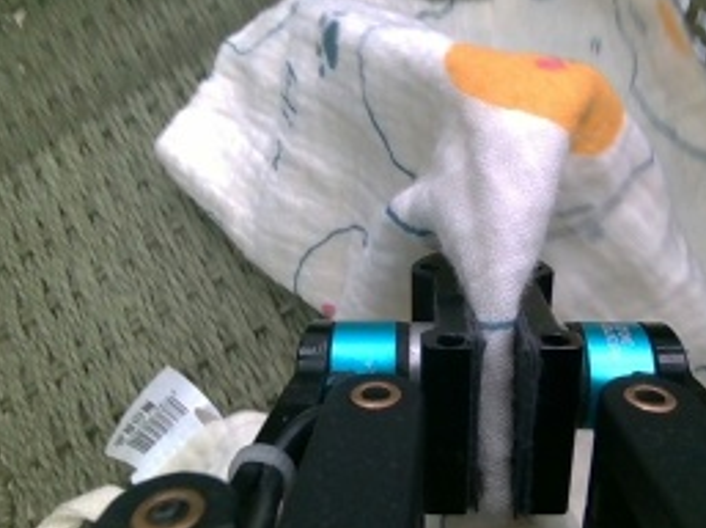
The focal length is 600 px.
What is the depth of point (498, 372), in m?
0.091
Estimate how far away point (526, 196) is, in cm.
9.5
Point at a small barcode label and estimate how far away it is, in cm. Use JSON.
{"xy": [157, 411], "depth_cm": 18.2}
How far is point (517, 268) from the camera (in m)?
0.094
